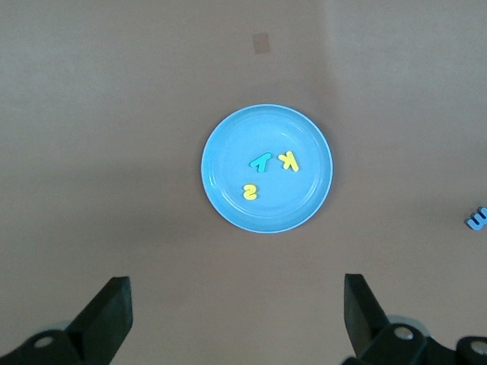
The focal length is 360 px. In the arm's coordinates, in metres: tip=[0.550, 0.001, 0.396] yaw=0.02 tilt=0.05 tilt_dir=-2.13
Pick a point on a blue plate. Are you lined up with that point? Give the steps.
Blue plate: pixel (266, 158)
Where the gripper would land: (263, 153)
Error right in the picture ≈ 0.005 m
Error up in the picture ≈ -0.008 m
Picture right, in the arm's axes = (cos(yaw), sin(yaw)) = (cos(0.02), sin(0.02)) = (1.000, 0.020)
Picture up, in the arm's axes = (-sin(yaw), cos(yaw)) = (-0.020, 1.000)
Move = error right × picture right + error up × picture up = 0.005 × (1.000, 0.020) + (-0.008) × (-0.020, 1.000) = (0.005, -0.008) m
Target = tip + move = (0.550, 0.001) + (0.005, -0.008) = (0.555, -0.007) m
Distance to move = √(0.005² + (-0.008)²) = 0.009 m
Lined up (within 0.02 m)? 0.009 < 0.02, so yes
